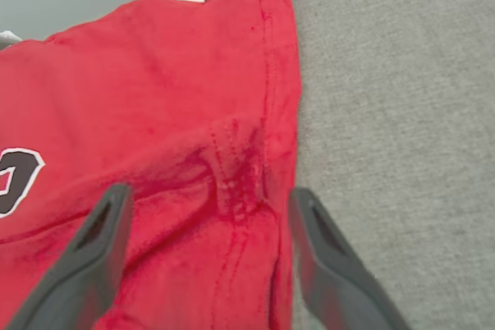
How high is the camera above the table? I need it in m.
0.133

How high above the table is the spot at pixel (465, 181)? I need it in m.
0.000

